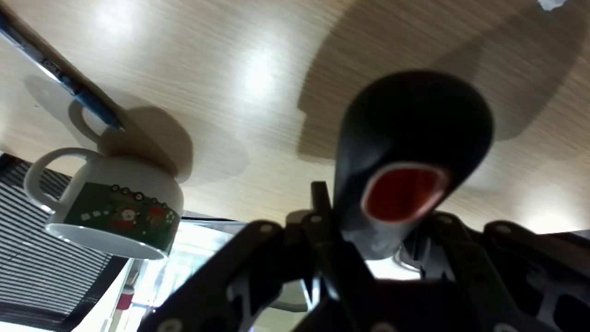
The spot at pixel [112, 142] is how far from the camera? About 13.6 inches.
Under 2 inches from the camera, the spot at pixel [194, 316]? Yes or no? No
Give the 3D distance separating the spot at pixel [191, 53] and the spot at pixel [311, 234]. Straight line: 6.1 inches.
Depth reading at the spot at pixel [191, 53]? The depth is 8.5 inches.
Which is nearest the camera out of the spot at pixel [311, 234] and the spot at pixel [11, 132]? I'd say the spot at pixel [311, 234].
